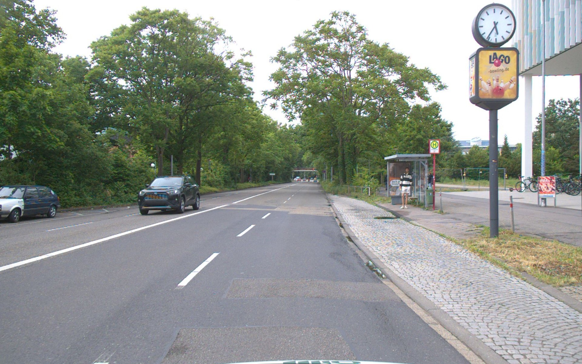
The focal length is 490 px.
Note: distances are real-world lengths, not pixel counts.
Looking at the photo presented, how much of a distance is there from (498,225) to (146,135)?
96.7ft

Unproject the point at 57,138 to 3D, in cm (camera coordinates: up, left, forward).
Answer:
(187, 1165, 2392)

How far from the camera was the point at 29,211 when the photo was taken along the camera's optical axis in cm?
1986

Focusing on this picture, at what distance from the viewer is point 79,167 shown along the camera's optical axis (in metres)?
27.3

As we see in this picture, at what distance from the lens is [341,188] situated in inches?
1793

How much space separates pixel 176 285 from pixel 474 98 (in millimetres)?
8274

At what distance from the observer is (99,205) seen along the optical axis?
2873 centimetres

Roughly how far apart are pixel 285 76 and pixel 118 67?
15.4 m

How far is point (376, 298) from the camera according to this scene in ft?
21.4

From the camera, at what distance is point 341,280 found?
7663mm

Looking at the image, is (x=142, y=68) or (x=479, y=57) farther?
(x=142, y=68)

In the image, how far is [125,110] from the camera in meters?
46.8

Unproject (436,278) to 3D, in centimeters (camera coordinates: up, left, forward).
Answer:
(-150, -222, 773)

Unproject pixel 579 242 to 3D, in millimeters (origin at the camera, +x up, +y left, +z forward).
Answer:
(-1336, -6227, 10742)

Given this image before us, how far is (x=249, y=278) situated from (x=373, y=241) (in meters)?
5.35

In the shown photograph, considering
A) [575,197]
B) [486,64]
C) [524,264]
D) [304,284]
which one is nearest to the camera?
[304,284]

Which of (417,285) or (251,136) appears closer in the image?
(417,285)

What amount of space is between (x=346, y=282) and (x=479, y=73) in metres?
6.60

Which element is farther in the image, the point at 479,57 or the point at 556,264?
the point at 479,57

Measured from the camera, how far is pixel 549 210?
61.5 ft

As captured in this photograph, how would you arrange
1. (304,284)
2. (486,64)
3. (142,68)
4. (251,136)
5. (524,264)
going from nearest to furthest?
1. (304,284)
2. (524,264)
3. (486,64)
4. (142,68)
5. (251,136)

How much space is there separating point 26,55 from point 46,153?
4.59 metres

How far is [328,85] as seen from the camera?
4903 cm
